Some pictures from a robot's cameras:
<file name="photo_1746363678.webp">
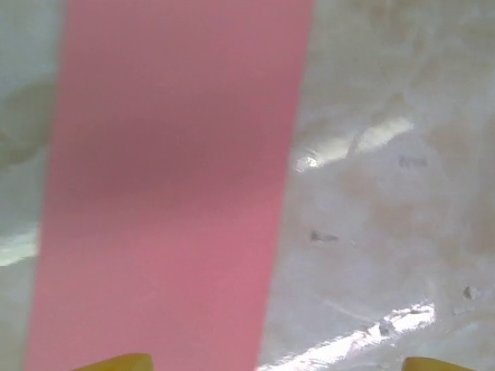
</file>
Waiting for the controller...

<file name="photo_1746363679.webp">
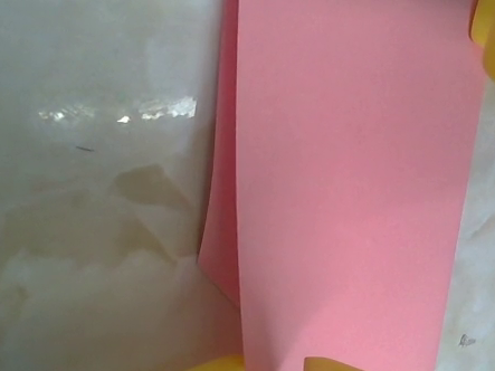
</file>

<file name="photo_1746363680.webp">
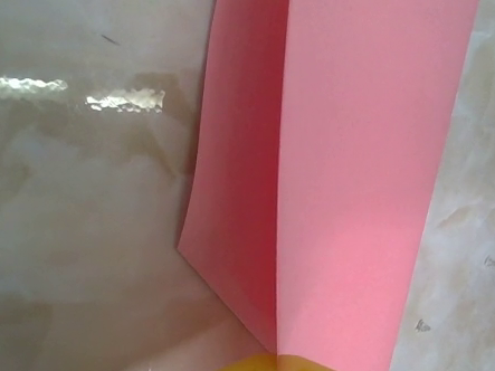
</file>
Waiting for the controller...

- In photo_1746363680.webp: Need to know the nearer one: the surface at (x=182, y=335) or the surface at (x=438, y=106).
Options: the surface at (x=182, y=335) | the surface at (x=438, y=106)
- the surface at (x=182, y=335)
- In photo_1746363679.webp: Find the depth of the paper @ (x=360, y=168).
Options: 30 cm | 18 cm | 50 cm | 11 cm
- 11 cm
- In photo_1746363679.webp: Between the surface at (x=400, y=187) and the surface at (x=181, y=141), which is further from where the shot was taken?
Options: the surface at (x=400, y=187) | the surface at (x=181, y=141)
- the surface at (x=400, y=187)
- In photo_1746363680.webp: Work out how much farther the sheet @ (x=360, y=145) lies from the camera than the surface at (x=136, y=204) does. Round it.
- 4 cm.
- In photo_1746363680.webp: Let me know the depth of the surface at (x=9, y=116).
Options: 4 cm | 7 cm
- 7 cm
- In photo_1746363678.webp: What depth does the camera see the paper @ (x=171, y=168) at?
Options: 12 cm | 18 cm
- 18 cm
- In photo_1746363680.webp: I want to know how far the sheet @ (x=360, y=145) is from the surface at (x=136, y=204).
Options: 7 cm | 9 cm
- 7 cm
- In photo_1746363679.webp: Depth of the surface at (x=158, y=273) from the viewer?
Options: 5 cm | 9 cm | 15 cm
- 9 cm
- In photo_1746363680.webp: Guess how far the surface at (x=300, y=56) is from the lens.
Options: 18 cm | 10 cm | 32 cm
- 10 cm
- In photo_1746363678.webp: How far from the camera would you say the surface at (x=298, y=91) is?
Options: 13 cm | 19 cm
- 19 cm
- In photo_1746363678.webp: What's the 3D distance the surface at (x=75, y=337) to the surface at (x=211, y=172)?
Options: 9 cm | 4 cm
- 9 cm
